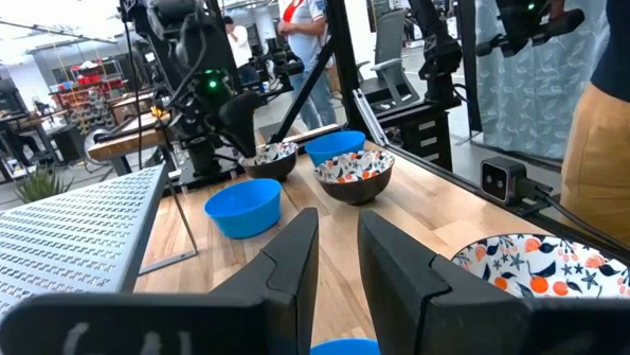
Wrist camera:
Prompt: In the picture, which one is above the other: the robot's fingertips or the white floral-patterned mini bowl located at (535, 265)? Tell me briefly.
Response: The robot's fingertips appear above the white floral-patterned mini bowl located at (535, 265) in the picture.

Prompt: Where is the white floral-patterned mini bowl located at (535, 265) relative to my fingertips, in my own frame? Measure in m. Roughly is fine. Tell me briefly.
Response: You'd move 0.19 m right, 0.14 m down and 0.17 m forward.

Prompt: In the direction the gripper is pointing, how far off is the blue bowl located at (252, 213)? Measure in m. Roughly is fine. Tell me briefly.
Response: 0.36 m.

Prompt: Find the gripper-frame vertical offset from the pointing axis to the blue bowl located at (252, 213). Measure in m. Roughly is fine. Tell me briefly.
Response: Move the gripper 0.18 m down.

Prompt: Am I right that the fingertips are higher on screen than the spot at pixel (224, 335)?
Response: Yes.

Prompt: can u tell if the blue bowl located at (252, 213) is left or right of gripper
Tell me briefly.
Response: Easy: left.

